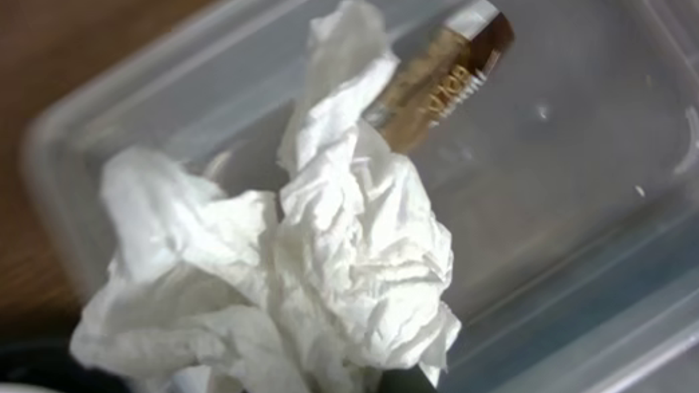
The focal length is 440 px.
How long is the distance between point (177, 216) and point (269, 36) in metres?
0.184

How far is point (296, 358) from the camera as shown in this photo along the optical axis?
78 millimetres

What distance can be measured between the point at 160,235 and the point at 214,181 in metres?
0.160

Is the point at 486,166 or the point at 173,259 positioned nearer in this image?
the point at 173,259

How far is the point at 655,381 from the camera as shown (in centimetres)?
25.4

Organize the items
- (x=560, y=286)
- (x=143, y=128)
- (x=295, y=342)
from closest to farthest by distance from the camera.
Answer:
1. (x=295, y=342)
2. (x=143, y=128)
3. (x=560, y=286)

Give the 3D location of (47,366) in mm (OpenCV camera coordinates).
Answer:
(-167, 94, 236)

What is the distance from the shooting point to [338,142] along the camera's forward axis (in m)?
0.104

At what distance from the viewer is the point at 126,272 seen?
0.333ft

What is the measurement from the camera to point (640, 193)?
260 millimetres

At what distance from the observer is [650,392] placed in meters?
0.253

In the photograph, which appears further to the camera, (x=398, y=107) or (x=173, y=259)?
(x=398, y=107)

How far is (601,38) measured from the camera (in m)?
0.265

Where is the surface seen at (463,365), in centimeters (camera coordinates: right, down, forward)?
(6.5, 9.6, 25.0)

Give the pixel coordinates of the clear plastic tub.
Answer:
(611, 215)

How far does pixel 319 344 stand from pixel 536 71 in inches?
9.31

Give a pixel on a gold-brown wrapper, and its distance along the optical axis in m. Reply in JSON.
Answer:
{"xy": [442, 67], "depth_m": 0.248}

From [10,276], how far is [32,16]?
162 millimetres

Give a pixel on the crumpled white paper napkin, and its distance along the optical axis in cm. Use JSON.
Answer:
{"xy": [303, 268], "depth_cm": 9.4}

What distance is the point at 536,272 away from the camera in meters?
0.255
